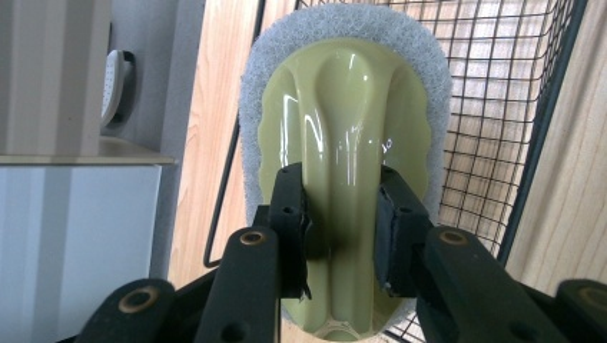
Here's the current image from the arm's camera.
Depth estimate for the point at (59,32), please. Approximately 0.981 m.
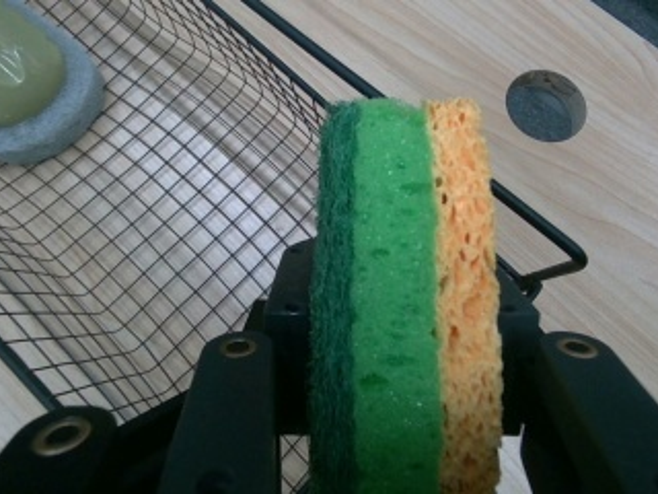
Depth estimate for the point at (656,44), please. Approximately 0.973 m.
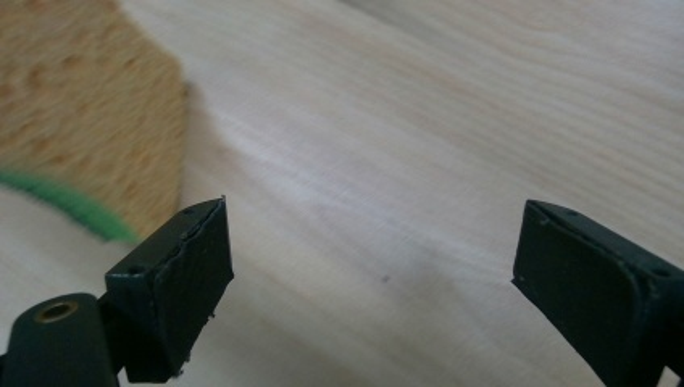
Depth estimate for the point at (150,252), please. Approximately 0.069 m.
